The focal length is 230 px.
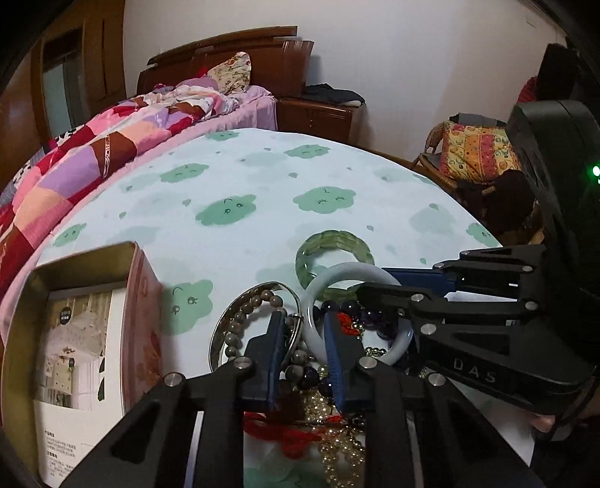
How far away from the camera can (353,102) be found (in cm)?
126.6

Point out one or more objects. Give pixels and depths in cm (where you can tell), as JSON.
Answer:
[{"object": "silver bangle", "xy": [225, 327]}, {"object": "white jade bangle", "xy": [360, 268]}, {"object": "cloud-print cloth", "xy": [263, 180], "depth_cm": 26.4}, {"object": "bed", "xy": [113, 139]}, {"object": "red cord", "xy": [293, 436]}, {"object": "open pink tin box", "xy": [139, 300], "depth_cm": 11.5}]

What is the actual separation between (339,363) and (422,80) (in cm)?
187.7

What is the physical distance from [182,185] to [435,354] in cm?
30.0

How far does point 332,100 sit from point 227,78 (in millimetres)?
762

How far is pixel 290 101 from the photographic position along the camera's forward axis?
1284mm

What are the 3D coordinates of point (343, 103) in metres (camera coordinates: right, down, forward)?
(0.267, -1.021, 1.253)

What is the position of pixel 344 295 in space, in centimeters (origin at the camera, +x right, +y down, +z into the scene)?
(2.8, 2.5, 15.5)

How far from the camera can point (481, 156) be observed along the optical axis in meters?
0.70

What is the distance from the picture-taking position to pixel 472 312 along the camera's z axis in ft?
0.26

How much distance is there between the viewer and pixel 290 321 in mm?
125

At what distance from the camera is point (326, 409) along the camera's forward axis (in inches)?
4.12

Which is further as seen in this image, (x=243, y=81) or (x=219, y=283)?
(x=243, y=81)

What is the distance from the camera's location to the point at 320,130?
1346 millimetres

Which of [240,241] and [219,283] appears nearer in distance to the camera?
[219,283]

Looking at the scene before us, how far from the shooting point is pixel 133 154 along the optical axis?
0.65 metres

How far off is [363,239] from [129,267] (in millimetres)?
207
